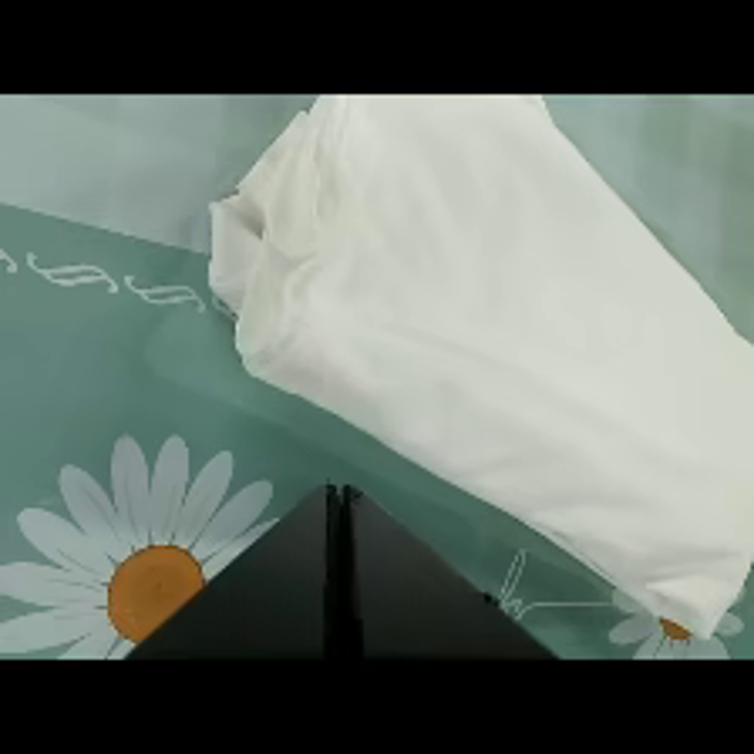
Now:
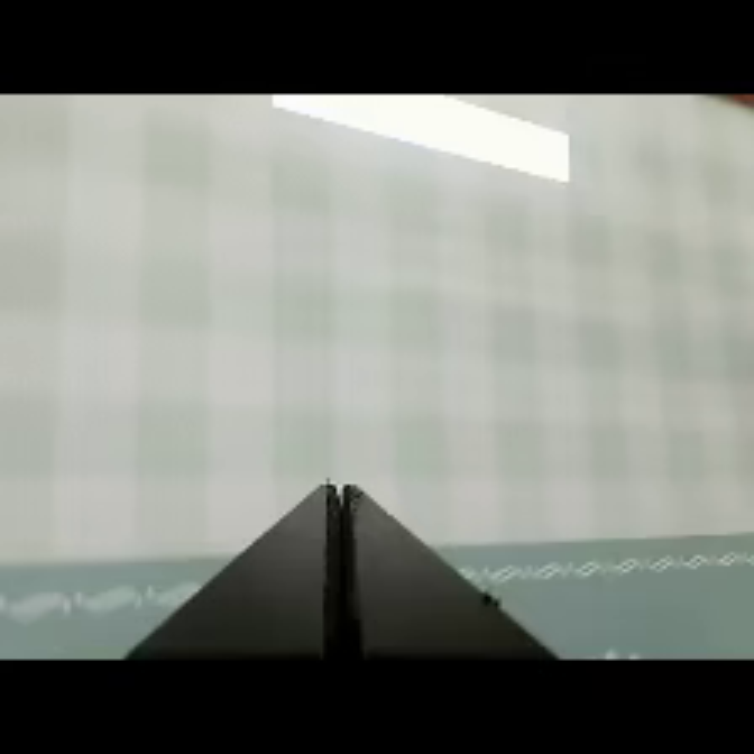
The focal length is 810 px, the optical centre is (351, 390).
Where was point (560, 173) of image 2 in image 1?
out of view
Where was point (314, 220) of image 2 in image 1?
out of view
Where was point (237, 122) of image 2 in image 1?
out of view
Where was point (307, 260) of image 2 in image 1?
out of view
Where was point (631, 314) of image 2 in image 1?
out of view
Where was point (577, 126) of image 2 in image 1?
out of view
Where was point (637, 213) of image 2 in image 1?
out of view
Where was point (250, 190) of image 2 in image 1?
out of view
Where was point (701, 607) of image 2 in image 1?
out of view
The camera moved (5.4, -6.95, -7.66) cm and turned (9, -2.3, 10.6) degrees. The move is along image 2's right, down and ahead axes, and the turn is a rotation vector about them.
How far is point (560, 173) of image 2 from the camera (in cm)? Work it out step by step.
In image 1: out of view, so can't triangulate
Depth by eye ~ 57.2 cm
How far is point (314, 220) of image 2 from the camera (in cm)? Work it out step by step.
In image 1: out of view, so can't triangulate
Depth by eye ~ 46.9 cm
